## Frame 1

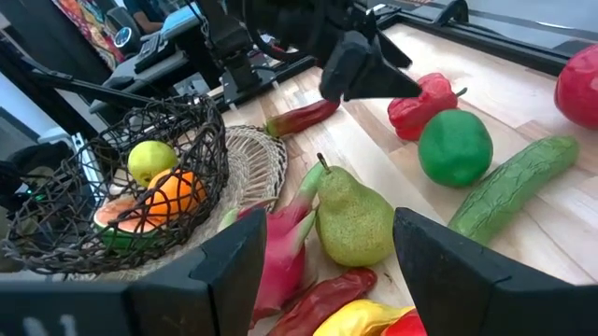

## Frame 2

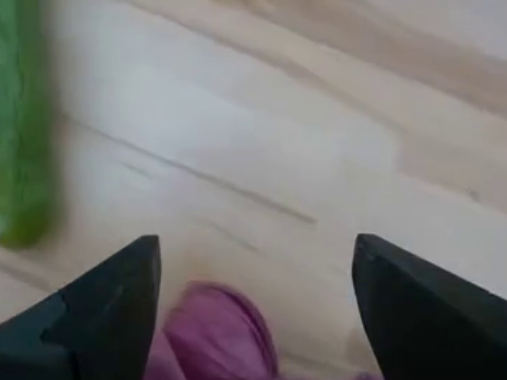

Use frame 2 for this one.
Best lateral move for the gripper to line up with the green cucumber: left.
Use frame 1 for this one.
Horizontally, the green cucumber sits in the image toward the right.
